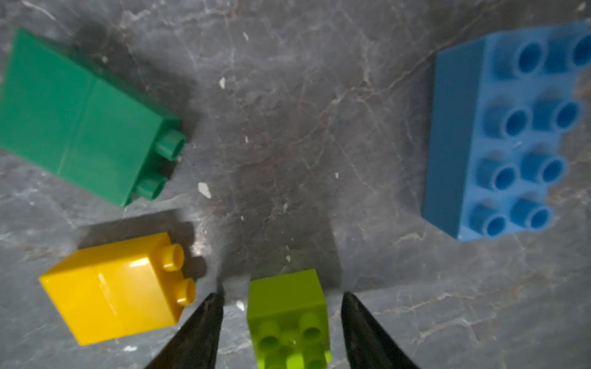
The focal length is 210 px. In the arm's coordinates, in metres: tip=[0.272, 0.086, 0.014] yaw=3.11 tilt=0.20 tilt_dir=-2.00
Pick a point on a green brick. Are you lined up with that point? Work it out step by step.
Green brick: at (79, 118)
Spot straight below the gripper: (285, 302)
Offset right in the image ~ -0.059 m
Offset up in the image ~ 0.075 m
Image right, in the arm's axes = (cos(yaw), sin(yaw)) = (cos(3.11), sin(3.11)) = (-1.000, 0.032)
Image up, in the arm's axes = (-sin(yaw), cos(yaw)) = (-0.032, -1.000)
Move = offset right * image right + offset up * image up = -0.059 * (-1.000, 0.032) + 0.075 * (-0.032, -1.000) = (0.057, -0.077) m
New position = tip + move = (0.272, 0.086) + (0.057, -0.077) = (0.329, 0.009) m
Distance to move = sqrt(0.057**2 + (-0.077)**2) = 0.096 m
Lined up (within 0.02 m)? 0.096 >= 0.02, so no
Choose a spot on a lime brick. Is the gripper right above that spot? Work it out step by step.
Lime brick: at (288, 306)
Spot straight below the gripper: (285, 302)
Offset right in the image ~ 0.000 m
Offset up in the image ~ 0.009 m
Image right, in the arm's axes = (cos(yaw), sin(yaw)) = (cos(3.11), sin(3.11)) = (-1.000, 0.032)
Image up, in the arm's axes = (-sin(yaw), cos(yaw)) = (-0.032, -1.000)
Move = offset right * image right + offset up * image up = 0.000 * (-1.000, 0.032) + 0.009 * (-0.032, -1.000) = (0.000, -0.009) m
New position = tip + move = (0.272, 0.086) + (0.000, -0.009) = (0.272, 0.077) m
Distance to move = sqrt(0.000**2 + (-0.009)**2) = 0.009 m
Lined up (within 0.02 m)? 0.009 < 0.02, so yes
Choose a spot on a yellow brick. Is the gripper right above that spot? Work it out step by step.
Yellow brick: at (118, 287)
Spot straight below the gripper: (285, 302)
Offset right in the image ~ -0.062 m
Offset up in the image ~ 0.021 m
Image right, in the arm's axes = (cos(yaw), sin(yaw)) = (cos(3.11), sin(3.11)) = (-1.000, 0.032)
Image up, in the arm's axes = (-sin(yaw), cos(yaw)) = (-0.032, -1.000)
Move = offset right * image right + offset up * image up = -0.062 * (-1.000, 0.032) + 0.021 * (-0.032, -1.000) = (0.061, -0.023) m
New position = tip + move = (0.272, 0.086) + (0.061, -0.023) = (0.333, 0.063) m
Distance to move = sqrt(0.061**2 + (-0.023)**2) = 0.065 m
Lined up (within 0.02 m)? 0.065 >= 0.02, so no
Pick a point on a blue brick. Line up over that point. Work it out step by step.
Blue brick: at (499, 134)
Spot straight below the gripper: (285, 302)
Offset right in the image ~ 0.063 m
Offset up in the image ~ 0.072 m
Image right, in the arm's axes = (cos(yaw), sin(yaw)) = (cos(3.11), sin(3.11)) = (-1.000, 0.032)
Image up, in the arm's axes = (-sin(yaw), cos(yaw)) = (-0.032, -1.000)
Move = offset right * image right + offset up * image up = 0.063 * (-1.000, 0.032) + 0.072 * (-0.032, -1.000) = (-0.065, -0.070) m
New position = tip + move = (0.272, 0.086) + (-0.065, -0.070) = (0.207, 0.016) m
Distance to move = sqrt((-0.065)**2 + (-0.070)**2) = 0.096 m
Lined up already (within 0.02 m)? 0.096 >= 0.02, so no
